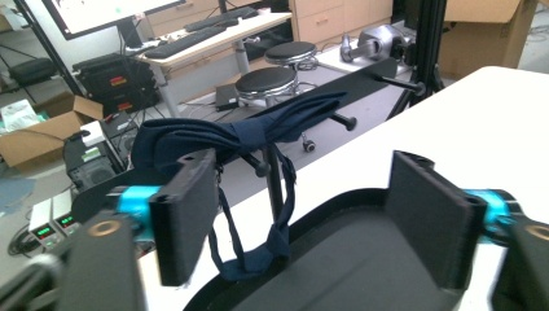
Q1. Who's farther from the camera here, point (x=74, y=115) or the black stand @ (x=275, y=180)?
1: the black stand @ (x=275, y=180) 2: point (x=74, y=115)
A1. 2

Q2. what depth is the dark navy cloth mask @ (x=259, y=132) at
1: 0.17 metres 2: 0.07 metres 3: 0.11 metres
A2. 1

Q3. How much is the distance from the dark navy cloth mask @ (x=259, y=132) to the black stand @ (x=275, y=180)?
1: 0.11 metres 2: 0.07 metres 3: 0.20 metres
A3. 2

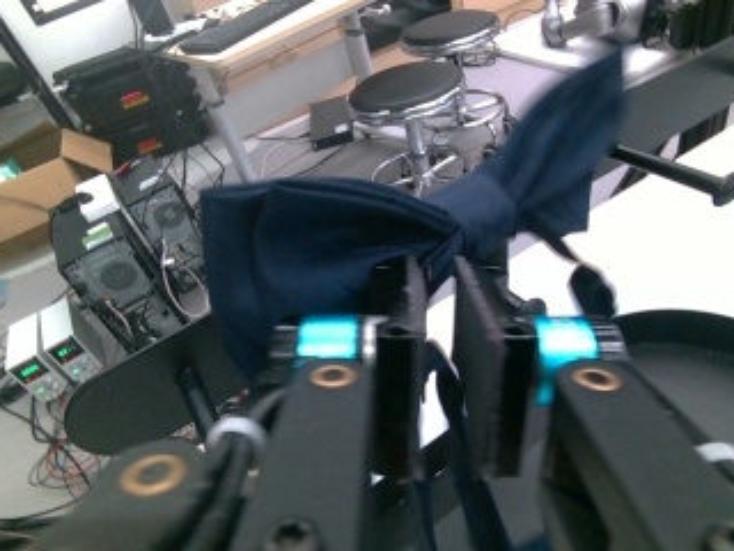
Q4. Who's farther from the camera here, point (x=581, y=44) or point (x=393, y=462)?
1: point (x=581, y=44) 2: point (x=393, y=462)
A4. 1

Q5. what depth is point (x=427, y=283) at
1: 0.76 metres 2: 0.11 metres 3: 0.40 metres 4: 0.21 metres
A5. 2

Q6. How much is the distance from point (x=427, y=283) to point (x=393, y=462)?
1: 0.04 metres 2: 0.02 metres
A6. 1

